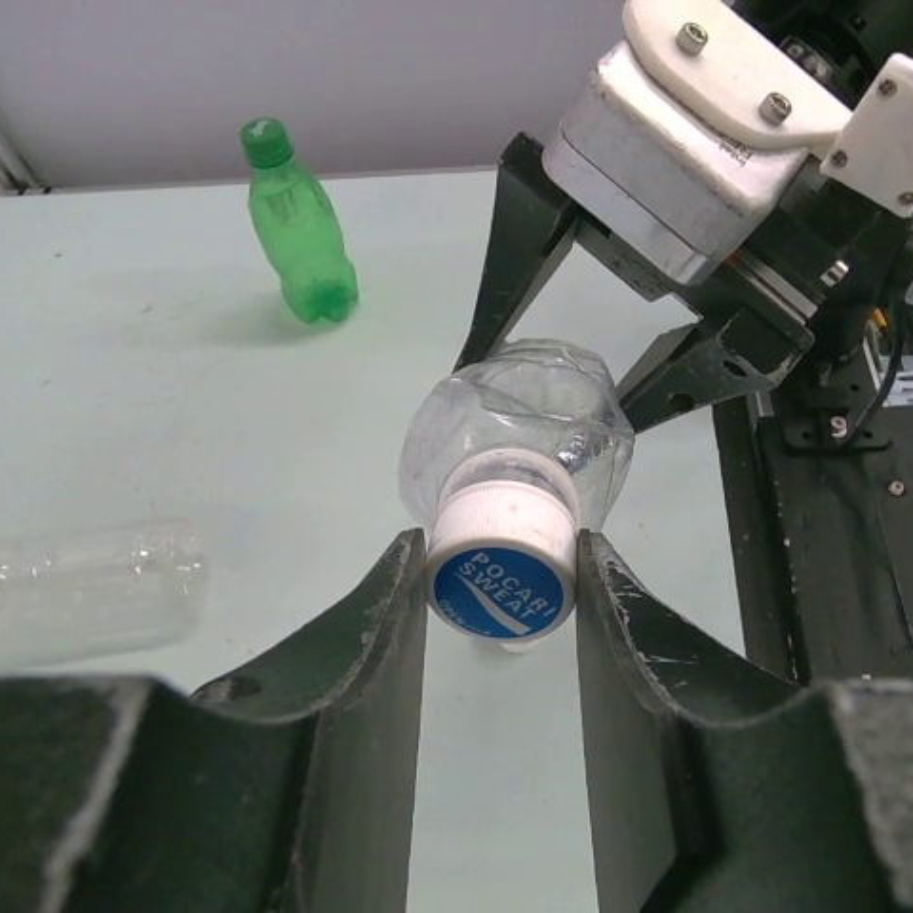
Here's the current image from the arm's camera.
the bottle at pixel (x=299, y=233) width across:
6 centimeters
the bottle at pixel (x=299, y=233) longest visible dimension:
16 centimeters
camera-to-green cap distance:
49 centimeters
